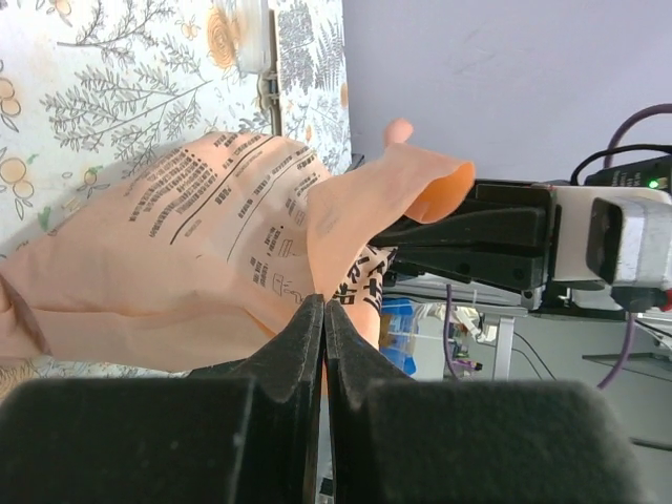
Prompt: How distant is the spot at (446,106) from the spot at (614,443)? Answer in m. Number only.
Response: 0.754

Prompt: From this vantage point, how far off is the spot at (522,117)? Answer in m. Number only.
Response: 0.682

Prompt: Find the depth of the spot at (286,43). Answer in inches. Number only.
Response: 18.1

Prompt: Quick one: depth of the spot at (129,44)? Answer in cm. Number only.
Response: 25.2

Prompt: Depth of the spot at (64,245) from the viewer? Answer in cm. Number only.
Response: 18.8

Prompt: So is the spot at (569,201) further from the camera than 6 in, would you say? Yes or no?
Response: Yes.

